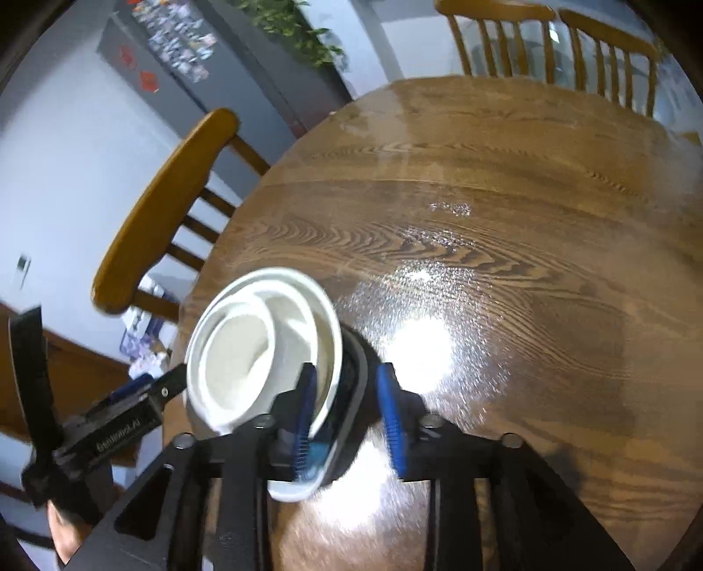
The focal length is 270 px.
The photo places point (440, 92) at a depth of 0.341 m.
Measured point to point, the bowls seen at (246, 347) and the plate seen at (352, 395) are 0.081 m apart.
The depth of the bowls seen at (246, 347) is 0.171 m.
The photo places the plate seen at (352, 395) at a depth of 0.184 m.
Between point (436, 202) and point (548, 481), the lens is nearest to point (548, 481).
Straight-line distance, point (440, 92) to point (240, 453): 0.521 m.
